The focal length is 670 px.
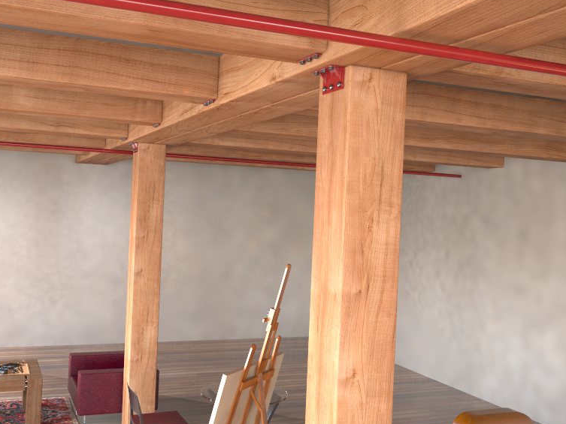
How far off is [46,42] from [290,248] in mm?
9313

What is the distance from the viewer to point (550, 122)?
5.28m

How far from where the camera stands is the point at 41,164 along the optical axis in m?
10.9

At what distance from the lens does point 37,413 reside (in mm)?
6957

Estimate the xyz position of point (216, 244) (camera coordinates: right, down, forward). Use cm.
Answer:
(-123, 59, 1217)

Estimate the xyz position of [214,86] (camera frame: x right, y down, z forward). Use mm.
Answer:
(-429, -786, 4155)

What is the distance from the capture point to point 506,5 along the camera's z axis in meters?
2.01

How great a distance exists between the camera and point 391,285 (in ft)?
9.78

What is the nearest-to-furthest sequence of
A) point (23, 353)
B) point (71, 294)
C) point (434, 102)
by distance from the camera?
point (434, 102)
point (23, 353)
point (71, 294)

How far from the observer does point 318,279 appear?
3.07 m

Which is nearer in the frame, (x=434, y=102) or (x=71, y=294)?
(x=434, y=102)

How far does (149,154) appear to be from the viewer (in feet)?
22.8

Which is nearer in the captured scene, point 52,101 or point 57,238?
point 52,101

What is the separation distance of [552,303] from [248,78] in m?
5.82

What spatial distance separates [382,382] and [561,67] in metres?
1.50

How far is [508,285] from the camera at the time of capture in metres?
8.71

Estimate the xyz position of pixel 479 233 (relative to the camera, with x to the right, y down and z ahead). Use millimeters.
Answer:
(2701, 289, 9242)

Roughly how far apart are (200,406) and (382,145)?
5979 mm

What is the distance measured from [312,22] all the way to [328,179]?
0.69 meters

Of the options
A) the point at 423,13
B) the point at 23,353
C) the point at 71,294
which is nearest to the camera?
the point at 423,13

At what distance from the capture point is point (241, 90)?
12.4 ft

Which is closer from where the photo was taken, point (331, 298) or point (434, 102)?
point (331, 298)

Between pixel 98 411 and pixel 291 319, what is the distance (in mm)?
6098
